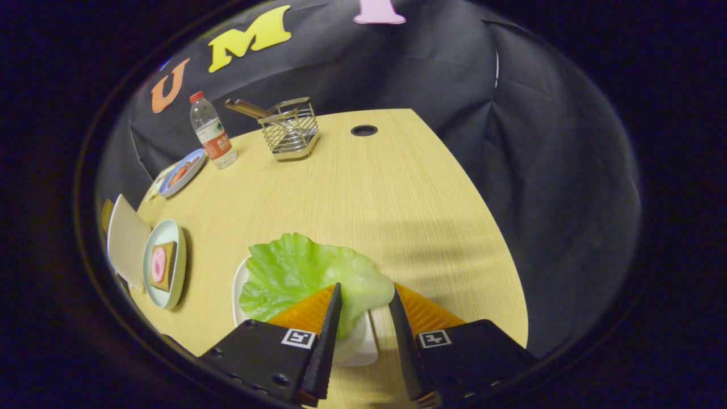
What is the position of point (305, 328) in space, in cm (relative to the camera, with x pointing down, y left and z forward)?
(7.5, 3.5, 7.3)

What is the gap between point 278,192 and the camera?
0.240 metres

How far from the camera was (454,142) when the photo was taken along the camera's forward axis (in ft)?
2.076

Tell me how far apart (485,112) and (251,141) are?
78.6 centimetres

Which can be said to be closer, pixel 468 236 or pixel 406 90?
pixel 468 236

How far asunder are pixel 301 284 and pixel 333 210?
10.3 cm

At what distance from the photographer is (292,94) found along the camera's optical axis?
18.20 inches

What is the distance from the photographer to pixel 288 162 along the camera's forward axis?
0.297m

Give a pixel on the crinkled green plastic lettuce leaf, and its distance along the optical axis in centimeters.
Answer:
(296, 272), 14.1 centimeters

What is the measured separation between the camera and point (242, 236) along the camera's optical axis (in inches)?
7.48

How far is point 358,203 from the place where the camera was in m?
0.213

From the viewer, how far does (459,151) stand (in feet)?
2.144

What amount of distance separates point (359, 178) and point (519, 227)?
568 mm

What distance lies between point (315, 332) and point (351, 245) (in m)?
0.112

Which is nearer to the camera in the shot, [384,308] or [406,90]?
[384,308]

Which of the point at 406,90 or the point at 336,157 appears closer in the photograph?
the point at 336,157

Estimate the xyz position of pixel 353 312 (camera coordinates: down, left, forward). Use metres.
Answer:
(0.093, 0.012, 0.119)

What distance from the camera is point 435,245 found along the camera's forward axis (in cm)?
16.8
